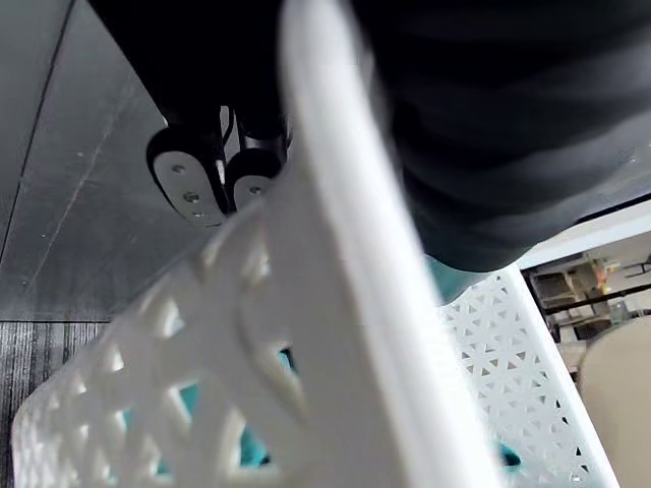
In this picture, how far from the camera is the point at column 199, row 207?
9.8 centimetres
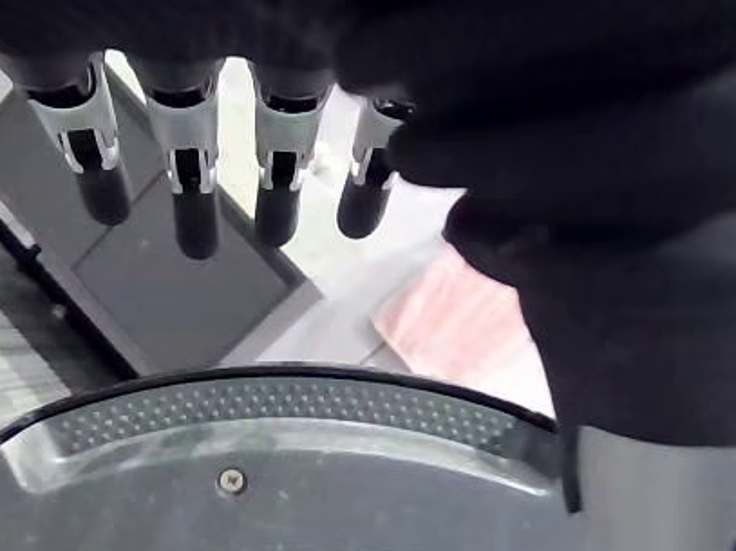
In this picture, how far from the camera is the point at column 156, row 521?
14.5 centimetres
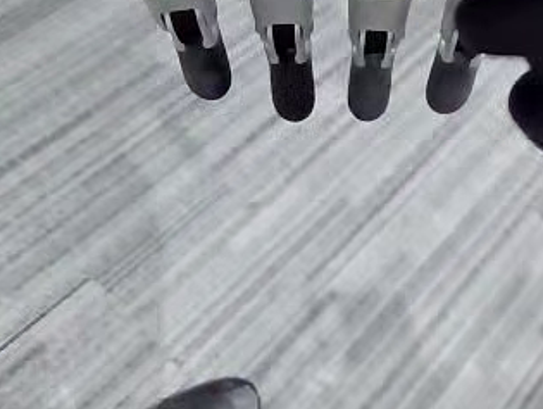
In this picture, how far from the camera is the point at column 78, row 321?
57.9 centimetres
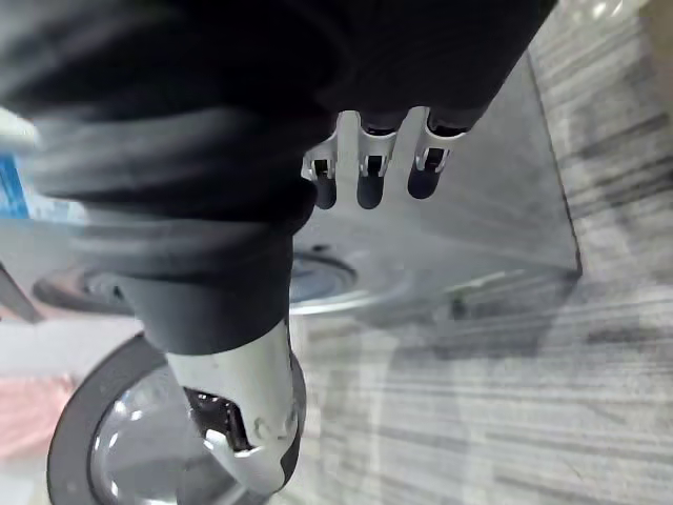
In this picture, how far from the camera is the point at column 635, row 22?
43.0 centimetres
